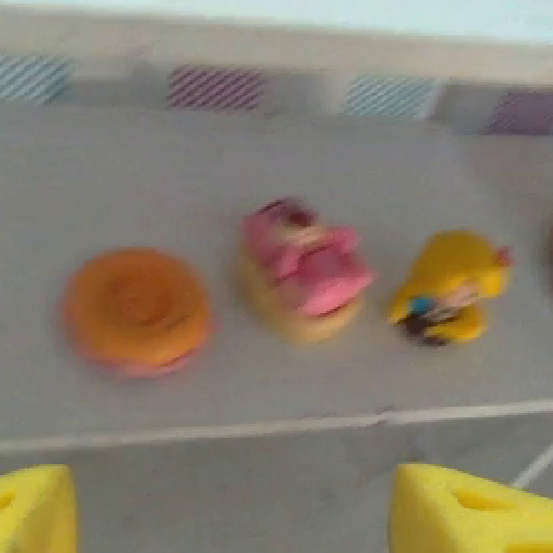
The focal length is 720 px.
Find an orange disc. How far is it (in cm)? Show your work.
Position in the image: (135, 302)
Opposite edges: (64, 309), (208, 309)
Size in pixels = 208 - 64 = 144 px
True size ≈ 5.7 cm
Distance = focal length · true size / size in pixels = 720 · 5.7 / 144 = 28.5 cm
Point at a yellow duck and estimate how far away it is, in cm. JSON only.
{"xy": [459, 268], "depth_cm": 29.0}
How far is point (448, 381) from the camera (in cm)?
30.9
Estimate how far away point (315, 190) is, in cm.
37.9
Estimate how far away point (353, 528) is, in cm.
42.6
